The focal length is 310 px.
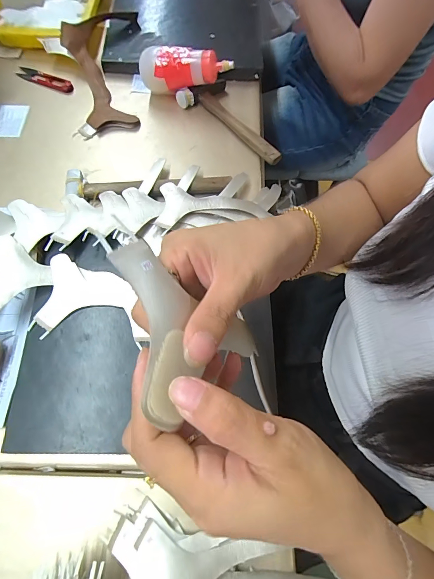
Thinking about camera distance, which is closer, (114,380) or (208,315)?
(208,315)

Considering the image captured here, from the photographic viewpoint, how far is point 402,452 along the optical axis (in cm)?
20.2

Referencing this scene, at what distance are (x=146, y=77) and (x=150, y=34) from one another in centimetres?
12.1

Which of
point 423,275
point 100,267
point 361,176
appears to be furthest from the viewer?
point 100,267

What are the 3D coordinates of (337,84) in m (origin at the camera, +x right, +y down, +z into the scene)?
(0.207, -0.352, 0.536)

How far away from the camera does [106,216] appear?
435mm

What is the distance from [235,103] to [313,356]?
19.26 inches

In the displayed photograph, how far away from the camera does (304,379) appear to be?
0.402 meters

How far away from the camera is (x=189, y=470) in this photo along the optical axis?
13.0 centimetres

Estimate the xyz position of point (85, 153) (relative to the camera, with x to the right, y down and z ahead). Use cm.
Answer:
(-21.7, -22.4, 51.6)

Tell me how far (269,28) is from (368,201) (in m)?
0.878

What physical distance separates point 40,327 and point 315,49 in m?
0.613

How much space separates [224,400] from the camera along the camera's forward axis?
0.132m

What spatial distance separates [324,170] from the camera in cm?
79.4

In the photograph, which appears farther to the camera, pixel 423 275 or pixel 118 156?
pixel 118 156

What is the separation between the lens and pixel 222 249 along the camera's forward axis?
183 millimetres

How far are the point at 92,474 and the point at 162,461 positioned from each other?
0.938 feet

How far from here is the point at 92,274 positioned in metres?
0.407

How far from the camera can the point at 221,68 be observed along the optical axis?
516mm

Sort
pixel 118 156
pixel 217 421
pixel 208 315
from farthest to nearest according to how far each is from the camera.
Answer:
pixel 118 156 → pixel 208 315 → pixel 217 421

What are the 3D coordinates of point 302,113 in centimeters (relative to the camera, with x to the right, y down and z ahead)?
(18.1, -37.3, 66.3)

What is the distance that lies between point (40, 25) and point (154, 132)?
0.315m

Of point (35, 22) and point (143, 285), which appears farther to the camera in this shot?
point (35, 22)
